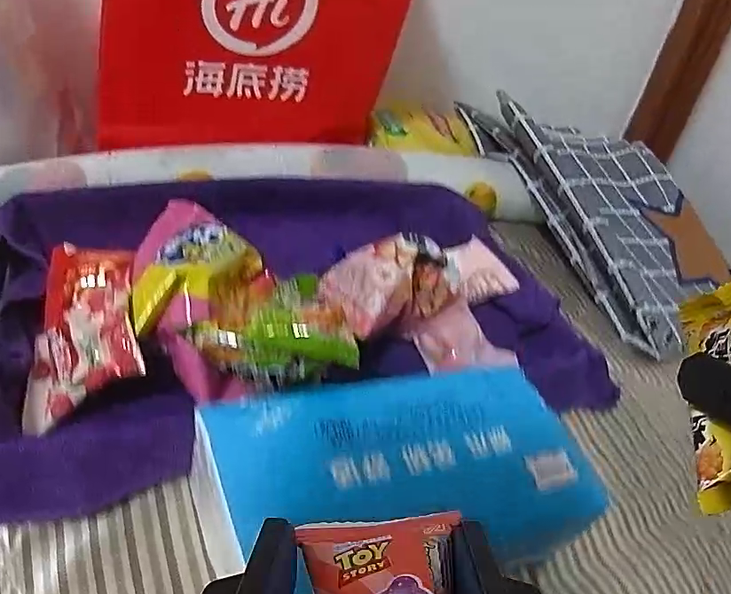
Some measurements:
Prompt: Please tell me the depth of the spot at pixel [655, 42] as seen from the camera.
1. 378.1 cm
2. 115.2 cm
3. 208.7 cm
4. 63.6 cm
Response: 4

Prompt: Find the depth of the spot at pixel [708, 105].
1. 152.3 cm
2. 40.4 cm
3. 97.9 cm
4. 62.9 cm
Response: 4

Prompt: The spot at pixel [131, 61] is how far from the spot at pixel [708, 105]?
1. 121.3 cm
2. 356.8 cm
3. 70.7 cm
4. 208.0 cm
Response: 3

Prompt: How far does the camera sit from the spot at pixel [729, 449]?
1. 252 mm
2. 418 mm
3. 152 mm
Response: 3

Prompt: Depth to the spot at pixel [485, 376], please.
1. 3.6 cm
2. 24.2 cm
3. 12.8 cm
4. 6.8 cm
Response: 2

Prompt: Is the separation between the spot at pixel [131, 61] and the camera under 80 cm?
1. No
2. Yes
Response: 2

